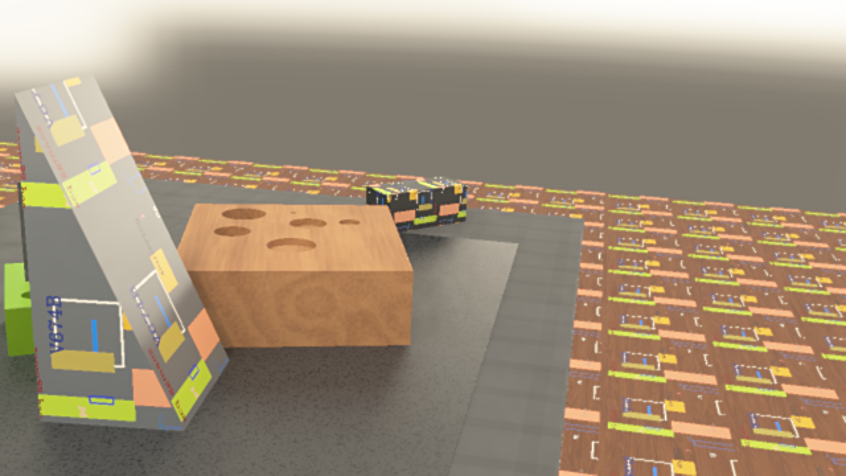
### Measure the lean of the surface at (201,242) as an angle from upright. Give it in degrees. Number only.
90

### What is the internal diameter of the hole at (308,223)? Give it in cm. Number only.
3

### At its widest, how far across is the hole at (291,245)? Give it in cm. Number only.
4

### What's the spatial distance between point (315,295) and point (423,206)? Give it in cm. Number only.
31

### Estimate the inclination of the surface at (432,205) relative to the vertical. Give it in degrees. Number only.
0

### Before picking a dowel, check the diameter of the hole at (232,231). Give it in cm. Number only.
3

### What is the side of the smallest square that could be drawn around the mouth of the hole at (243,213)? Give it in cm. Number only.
3

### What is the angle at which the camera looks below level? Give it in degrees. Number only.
16

